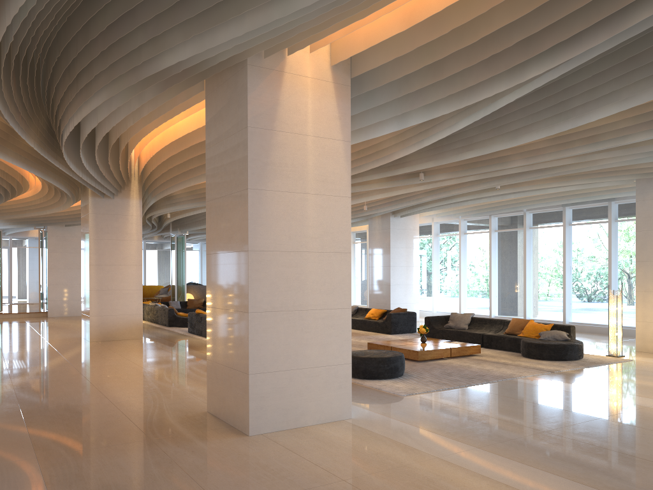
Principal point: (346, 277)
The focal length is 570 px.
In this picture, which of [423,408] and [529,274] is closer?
[423,408]

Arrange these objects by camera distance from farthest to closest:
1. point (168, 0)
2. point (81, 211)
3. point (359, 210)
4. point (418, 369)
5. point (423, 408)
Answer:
point (359, 210)
point (81, 211)
point (418, 369)
point (423, 408)
point (168, 0)

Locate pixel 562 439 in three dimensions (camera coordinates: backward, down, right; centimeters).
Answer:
(-556, 159, 213)

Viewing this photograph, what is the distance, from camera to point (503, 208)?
1710cm

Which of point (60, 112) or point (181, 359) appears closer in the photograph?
point (60, 112)

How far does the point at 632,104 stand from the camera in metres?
6.35

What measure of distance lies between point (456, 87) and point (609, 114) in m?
2.03

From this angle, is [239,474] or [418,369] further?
[418,369]

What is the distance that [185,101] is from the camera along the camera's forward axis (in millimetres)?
7850

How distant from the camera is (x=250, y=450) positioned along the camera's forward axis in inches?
207

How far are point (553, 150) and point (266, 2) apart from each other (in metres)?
6.24

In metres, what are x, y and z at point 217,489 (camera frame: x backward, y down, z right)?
(-4.32, 1.61, -0.98)

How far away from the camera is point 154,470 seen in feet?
15.5

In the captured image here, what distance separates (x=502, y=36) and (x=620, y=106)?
2.24 meters

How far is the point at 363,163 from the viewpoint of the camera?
1002 cm

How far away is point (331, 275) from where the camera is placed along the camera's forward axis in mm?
6240

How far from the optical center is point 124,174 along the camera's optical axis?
13.0 meters

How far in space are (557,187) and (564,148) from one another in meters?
4.26

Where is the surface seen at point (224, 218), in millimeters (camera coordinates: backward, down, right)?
(-6235, -652, -1337)

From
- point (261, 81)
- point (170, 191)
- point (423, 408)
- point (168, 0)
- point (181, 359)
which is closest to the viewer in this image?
point (168, 0)

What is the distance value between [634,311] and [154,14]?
13.7 m

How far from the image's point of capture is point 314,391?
613cm

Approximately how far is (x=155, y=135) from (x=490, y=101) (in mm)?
5915
